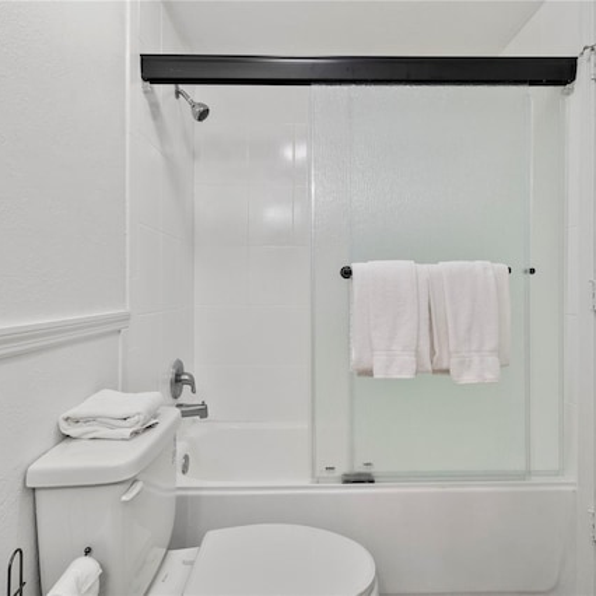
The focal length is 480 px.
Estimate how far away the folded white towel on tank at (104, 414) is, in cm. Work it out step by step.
Edge pixels: (60, 415), (158, 418)
Physical span ≈ 21.1 cm
Apparent span = √((158 − 60)² + (418 − 415)²) = 98 px
Depth = focal length × physical span ÷ apparent span = 480 × 21.1 ÷ 98 = 103.3 cm
